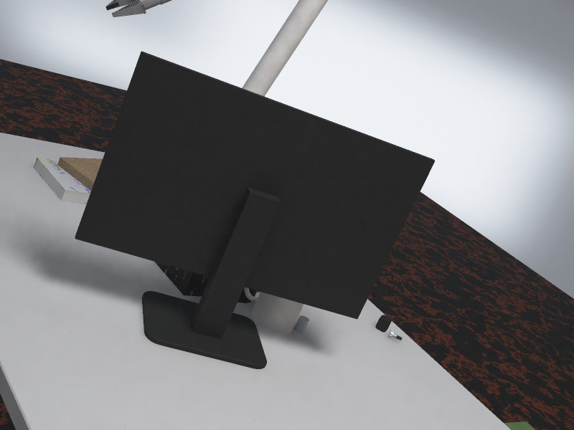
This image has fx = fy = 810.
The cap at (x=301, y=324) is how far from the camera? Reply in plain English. The camera is separated from the cap at (x=301, y=324) by 1.57 m.
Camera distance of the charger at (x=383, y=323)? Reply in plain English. Judging by eye, the charger at (x=383, y=323) is 1.74 m from the camera.
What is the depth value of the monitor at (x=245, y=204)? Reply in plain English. Looking through the camera, the monitor at (x=245, y=204) is about 1.31 m away.
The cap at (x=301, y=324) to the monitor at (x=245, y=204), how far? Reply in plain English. From the cap at (x=301, y=324) to the monitor at (x=245, y=204) it is 0.36 m.
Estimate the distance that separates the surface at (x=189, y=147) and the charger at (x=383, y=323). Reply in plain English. The estimated distance from the charger at (x=383, y=323) to the surface at (x=189, y=147) is 0.68 m.
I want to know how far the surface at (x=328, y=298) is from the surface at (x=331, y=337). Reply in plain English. The Euclidean distance from the surface at (x=328, y=298) to the surface at (x=331, y=337) measures 0.20 m.
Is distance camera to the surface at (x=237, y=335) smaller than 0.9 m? No.
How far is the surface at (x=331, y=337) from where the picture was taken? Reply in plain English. Judging by eye, the surface at (x=331, y=337) is 1.62 m from the camera.
